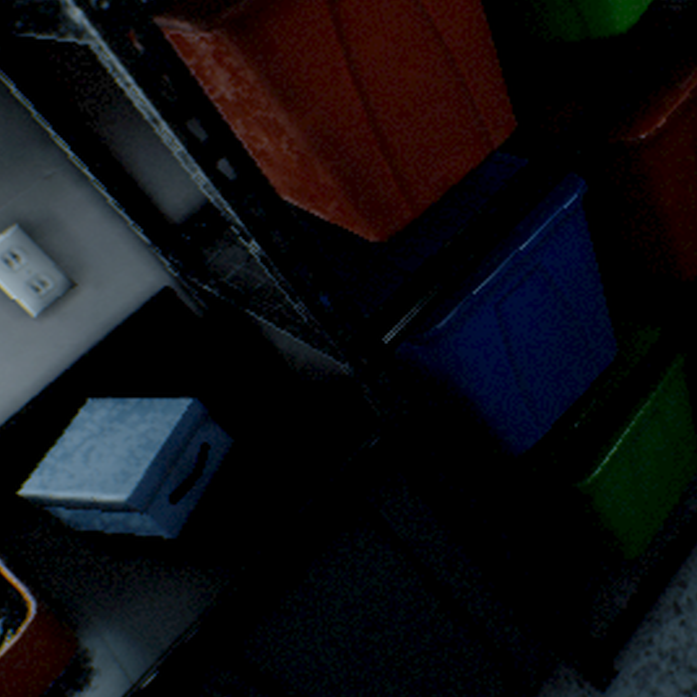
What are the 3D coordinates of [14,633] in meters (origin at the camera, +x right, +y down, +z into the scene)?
(-0.37, 0.33, 1.09)

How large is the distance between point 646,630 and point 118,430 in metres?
1.10

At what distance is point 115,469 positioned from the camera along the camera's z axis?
1178 mm

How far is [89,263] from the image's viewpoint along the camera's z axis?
147 centimetres

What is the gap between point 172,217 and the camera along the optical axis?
1.52 m

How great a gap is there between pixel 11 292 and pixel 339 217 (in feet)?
1.80

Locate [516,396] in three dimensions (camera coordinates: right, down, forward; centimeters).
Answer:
(28, 8, 131)

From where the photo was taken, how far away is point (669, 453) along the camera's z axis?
1594 millimetres

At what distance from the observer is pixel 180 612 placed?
108 centimetres

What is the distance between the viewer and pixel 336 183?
1083 millimetres

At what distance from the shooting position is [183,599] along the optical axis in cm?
109

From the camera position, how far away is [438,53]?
106 cm

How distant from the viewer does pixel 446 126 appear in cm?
111

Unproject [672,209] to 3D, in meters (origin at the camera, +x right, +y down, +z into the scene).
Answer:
(0.56, -0.24, 1.32)
